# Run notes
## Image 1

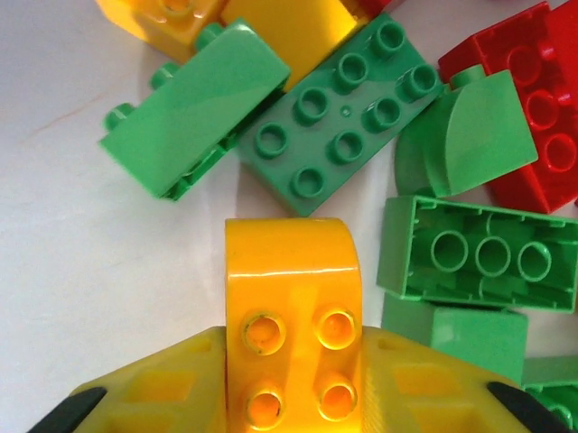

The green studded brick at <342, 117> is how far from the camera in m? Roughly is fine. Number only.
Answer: 0.10
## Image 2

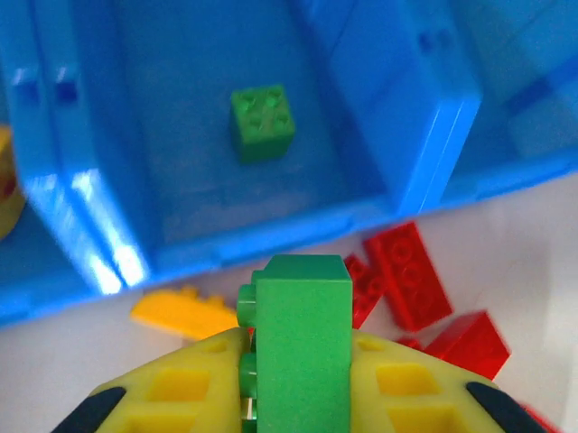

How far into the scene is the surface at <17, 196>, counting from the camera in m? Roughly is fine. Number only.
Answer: 0.20
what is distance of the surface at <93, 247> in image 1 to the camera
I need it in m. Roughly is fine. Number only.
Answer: 0.11
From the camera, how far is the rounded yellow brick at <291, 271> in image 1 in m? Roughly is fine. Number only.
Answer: 0.08
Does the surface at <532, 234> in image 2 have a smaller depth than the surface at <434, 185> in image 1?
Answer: no
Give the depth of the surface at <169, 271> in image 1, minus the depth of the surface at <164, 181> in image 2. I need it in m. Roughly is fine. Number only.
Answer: -0.11
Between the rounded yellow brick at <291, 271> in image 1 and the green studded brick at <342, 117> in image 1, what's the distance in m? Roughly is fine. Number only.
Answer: 0.05
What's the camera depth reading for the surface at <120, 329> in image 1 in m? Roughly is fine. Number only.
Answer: 0.11
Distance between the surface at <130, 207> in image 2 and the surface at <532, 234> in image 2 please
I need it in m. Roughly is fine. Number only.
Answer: 0.28
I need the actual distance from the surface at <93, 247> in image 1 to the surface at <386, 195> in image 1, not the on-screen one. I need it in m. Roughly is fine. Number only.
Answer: 0.10
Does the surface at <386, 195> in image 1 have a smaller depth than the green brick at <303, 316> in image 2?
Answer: no
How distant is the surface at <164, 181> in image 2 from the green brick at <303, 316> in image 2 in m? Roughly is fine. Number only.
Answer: 0.18
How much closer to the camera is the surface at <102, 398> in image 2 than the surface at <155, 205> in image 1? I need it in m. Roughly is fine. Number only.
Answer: 0.05
